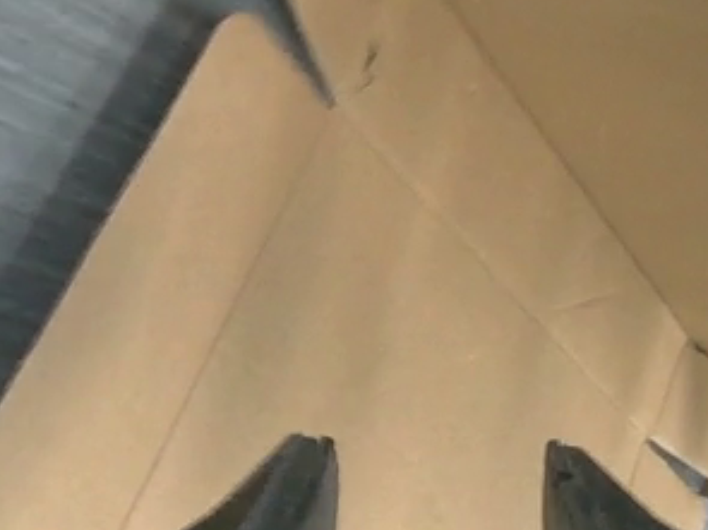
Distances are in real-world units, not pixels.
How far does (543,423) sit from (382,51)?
167 millimetres

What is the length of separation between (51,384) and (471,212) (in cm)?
16.3

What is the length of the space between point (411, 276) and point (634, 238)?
0.131 meters

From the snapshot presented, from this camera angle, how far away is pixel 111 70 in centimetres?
23.4

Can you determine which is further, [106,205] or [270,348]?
[270,348]

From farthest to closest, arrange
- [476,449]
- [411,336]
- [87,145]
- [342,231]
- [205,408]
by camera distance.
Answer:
[476,449] → [411,336] → [342,231] → [205,408] → [87,145]

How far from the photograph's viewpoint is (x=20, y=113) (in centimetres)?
21.9

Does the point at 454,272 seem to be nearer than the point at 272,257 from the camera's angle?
No

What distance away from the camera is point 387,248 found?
304 millimetres

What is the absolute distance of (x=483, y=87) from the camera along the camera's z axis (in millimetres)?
335

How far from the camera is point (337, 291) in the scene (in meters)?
0.290

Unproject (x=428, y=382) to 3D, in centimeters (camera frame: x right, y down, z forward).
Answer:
(2.6, 4.1, 32.3)

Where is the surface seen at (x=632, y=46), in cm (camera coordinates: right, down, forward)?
(8.2, -6.4, 27.4)

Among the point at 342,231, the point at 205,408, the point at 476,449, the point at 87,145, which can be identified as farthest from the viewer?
the point at 476,449

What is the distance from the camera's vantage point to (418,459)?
1.054 ft

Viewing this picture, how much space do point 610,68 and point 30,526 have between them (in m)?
0.209

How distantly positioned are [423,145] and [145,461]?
13.7 centimetres

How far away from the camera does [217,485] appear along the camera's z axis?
261 mm

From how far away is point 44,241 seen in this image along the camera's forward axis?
0.225 meters

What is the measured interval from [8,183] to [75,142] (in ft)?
0.062

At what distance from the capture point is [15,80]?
21.8 cm

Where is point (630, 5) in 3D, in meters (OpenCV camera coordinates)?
(0.076, -0.071, 0.258)

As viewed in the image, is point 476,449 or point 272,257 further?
point 476,449
